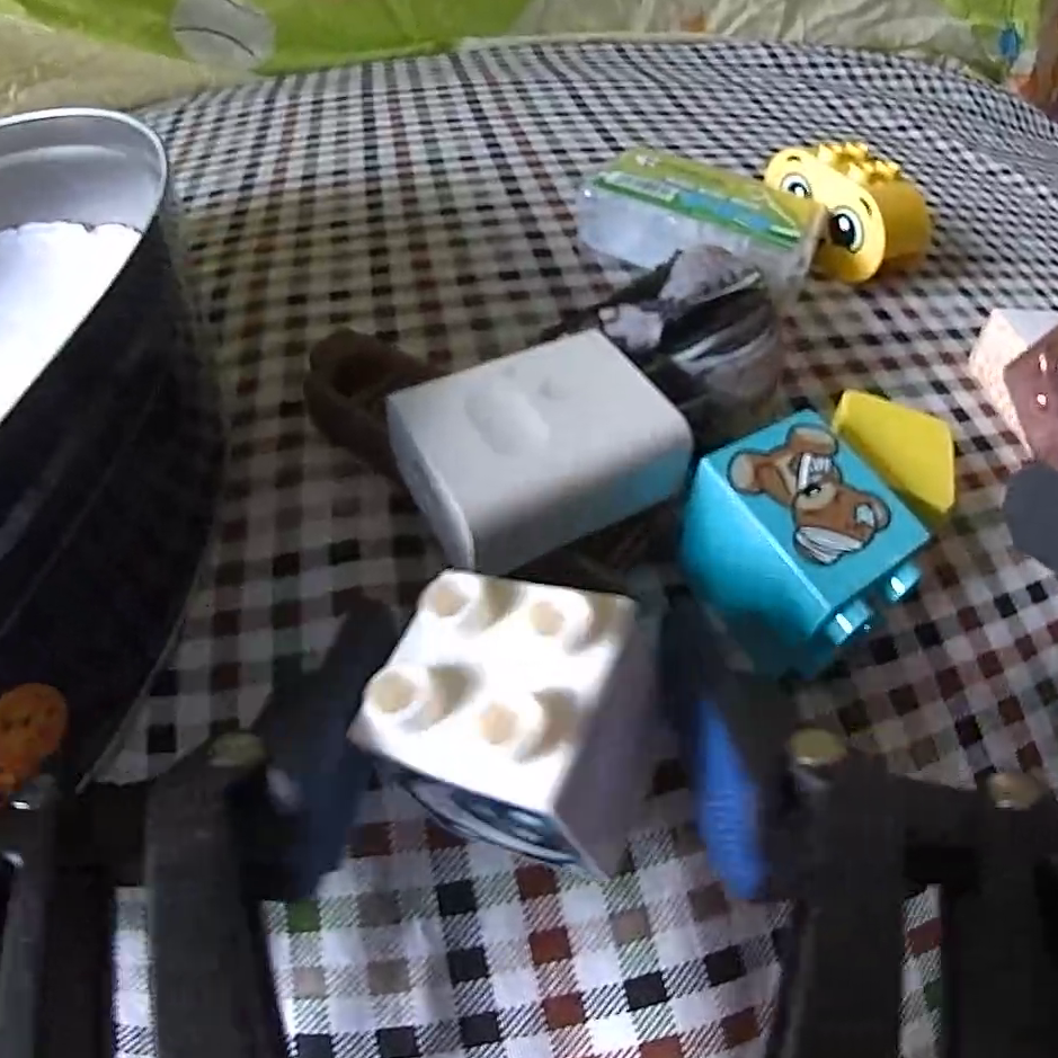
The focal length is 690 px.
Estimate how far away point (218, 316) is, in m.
0.20
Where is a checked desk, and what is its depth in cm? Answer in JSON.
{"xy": [500, 970], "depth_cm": 8.9}
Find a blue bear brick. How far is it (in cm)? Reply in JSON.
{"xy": [805, 531], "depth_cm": 11.5}
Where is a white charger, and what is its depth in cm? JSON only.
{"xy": [534, 452], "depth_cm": 11.9}
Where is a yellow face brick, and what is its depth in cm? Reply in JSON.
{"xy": [850, 215], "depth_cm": 21.2}
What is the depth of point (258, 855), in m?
0.06
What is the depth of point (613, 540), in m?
0.13
